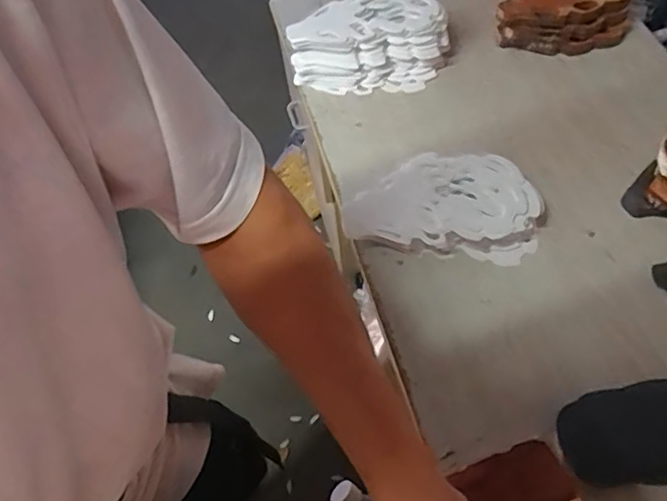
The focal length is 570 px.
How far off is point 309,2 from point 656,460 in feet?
2.945

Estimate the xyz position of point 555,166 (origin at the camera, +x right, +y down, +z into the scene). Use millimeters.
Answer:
(311, -118, 801)

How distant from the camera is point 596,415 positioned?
0.632 meters

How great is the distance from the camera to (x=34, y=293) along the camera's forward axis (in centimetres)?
29.2

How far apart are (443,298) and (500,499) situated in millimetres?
282

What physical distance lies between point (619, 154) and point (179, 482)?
70.8cm

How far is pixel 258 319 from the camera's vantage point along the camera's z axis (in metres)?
0.403

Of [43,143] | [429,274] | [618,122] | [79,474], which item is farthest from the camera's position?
[618,122]

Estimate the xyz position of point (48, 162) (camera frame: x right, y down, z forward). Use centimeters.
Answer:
(-13.4, -4.1, 27.0)

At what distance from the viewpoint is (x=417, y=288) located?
73.7 centimetres

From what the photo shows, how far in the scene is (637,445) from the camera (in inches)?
23.97

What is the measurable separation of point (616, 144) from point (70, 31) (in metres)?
0.770

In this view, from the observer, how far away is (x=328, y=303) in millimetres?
373

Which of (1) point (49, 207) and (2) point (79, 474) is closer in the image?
(1) point (49, 207)

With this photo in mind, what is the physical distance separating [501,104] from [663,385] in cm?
46.5

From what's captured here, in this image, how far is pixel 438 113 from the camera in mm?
895

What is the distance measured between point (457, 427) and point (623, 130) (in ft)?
1.666

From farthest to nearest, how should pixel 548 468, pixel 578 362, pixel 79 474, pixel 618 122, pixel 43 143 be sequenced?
pixel 618 122
pixel 578 362
pixel 548 468
pixel 79 474
pixel 43 143

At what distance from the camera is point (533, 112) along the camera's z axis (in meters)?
0.862

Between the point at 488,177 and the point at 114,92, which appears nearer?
the point at 114,92

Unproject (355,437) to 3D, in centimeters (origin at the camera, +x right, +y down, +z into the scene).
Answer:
(1.5, 12.6, 38.5)

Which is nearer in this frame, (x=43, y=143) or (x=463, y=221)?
(x=43, y=143)

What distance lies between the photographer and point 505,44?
0.943 m
